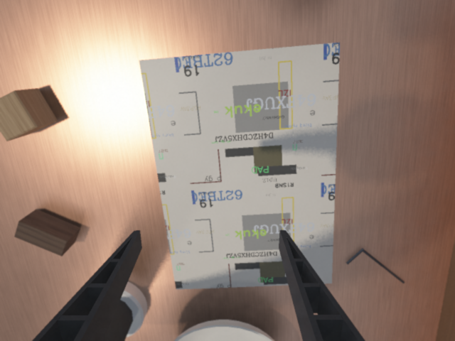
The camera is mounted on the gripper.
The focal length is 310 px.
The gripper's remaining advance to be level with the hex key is seventeen centimetres.
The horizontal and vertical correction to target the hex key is twenty centimetres right and fourteen centimetres down.
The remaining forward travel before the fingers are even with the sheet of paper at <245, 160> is eighteen centimetres.
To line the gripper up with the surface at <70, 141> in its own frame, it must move one centimetre up.
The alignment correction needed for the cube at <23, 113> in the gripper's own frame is nineteen centimetres left and five centimetres up.
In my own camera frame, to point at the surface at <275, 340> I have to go down.
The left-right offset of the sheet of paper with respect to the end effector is three centimetres right.
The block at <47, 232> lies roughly twenty-seven centimetres from the fingertips.
